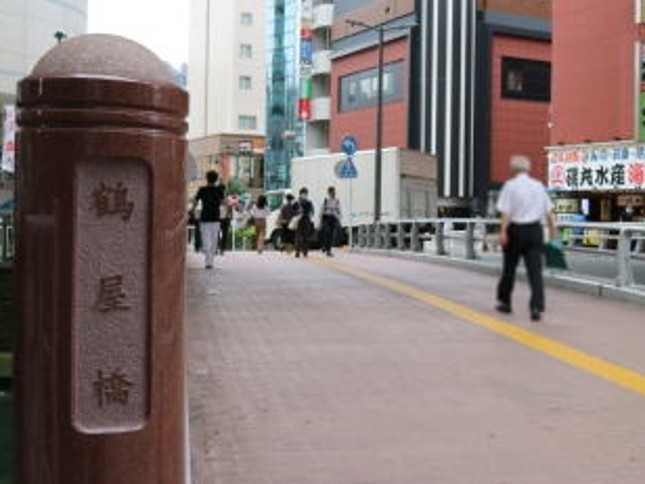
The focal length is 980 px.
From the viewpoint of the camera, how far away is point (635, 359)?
7.92 meters

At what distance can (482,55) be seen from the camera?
53873mm

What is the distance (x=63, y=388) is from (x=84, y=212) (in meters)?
0.44

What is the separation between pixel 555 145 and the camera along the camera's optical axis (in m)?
40.8

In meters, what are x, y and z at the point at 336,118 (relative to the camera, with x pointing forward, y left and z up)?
(60.16, -0.88, 7.59)

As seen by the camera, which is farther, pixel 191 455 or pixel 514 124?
pixel 514 124

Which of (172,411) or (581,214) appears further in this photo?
(581,214)

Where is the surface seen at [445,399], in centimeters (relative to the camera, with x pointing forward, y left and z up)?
(648, -82, -105)

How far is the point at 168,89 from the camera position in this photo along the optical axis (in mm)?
2561

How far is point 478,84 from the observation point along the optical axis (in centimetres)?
5382

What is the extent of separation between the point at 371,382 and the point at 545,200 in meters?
4.02

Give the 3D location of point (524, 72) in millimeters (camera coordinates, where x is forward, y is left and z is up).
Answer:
(55406, -11661, 9821)

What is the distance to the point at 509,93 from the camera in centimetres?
5490

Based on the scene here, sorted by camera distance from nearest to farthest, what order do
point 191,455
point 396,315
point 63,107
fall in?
point 63,107
point 191,455
point 396,315

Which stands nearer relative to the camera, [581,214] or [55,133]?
[55,133]

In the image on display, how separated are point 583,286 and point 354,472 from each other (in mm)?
8767

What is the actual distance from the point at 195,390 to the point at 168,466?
14.0 feet

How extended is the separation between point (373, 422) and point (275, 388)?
3.88 feet

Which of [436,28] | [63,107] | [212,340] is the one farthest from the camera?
[436,28]

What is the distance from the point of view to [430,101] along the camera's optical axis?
5291 centimetres

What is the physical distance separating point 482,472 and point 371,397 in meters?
1.81

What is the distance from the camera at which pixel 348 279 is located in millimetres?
14899

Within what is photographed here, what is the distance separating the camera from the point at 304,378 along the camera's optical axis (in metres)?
7.23
